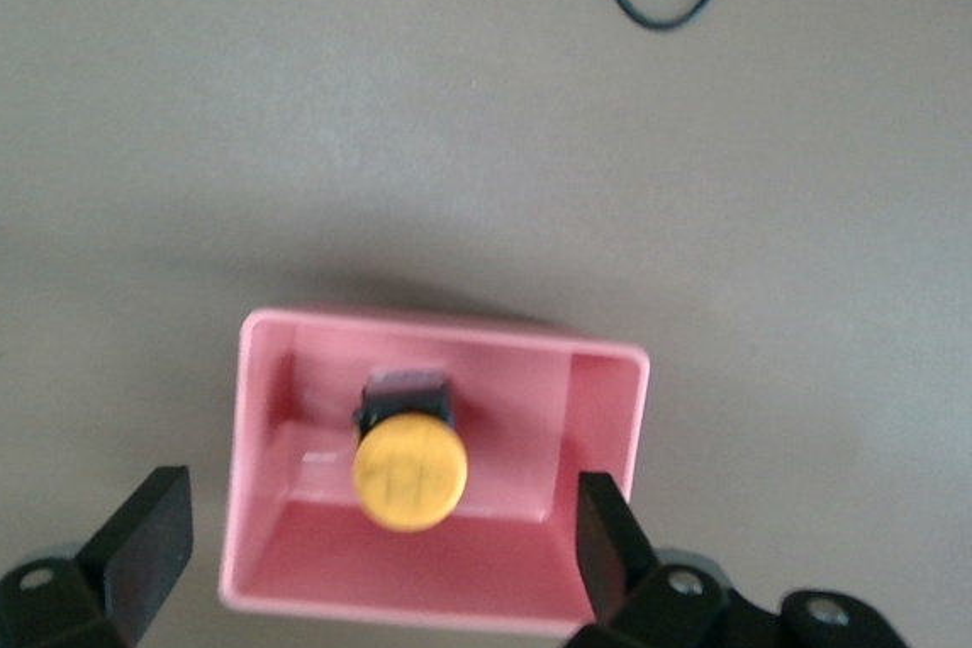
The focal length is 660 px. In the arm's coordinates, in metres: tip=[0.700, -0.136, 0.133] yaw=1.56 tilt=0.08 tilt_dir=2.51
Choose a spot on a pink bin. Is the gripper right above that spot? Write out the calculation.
Pink bin: pixel (548, 402)
Where the gripper would land: (391, 414)
Gap right in the image ≈ 0.071 m
Gap up in the image ≈ -0.019 m
Image right, in the arm's axes = (cos(yaw), sin(yaw)) = (cos(1.56), sin(1.56)) = (0.011, 1.000)
Image up, in the arm's axes = (-sin(yaw), cos(yaw)) = (-1.000, 0.011)
Move = gap right · image right + gap up · image up = 0.071 · (0.011, 1.000) + (-0.019) · (-1.000, 0.011) = (0.020, 0.071) m
Target = tip + move = (0.700, -0.136) + (0.020, 0.071) = (0.720, -0.065) m
Distance to move = √(0.020² + 0.071²) = 0.074 m
Lined up (within 0.02 m)? 0.074 ≥ 0.02, so no
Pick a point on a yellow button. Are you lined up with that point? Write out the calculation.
Yellow button: pixel (413, 457)
Where the gripper would land: (391, 414)
Gap right in the image ≈ 0.006 m
Gap up in the image ≈ -0.013 m
Image right, in the arm's axes = (cos(yaw), sin(yaw)) = (cos(1.56), sin(1.56)) = (0.011, 1.000)
Image up, in the arm's axes = (-sin(yaw), cos(yaw)) = (-1.000, 0.011)
Move = gap right · image right + gap up · image up = 0.006 · (0.011, 1.000) + (-0.013) · (-1.000, 0.011) = (0.013, 0.006) m
Target = tip + move = (0.700, -0.136) + (0.013, 0.006) = (0.713, -0.130) m
Distance to move = √(0.013² + 0.006²) = 0.014 m
Lined up (within 0.02 m)? 0.014 < 0.02, so yes
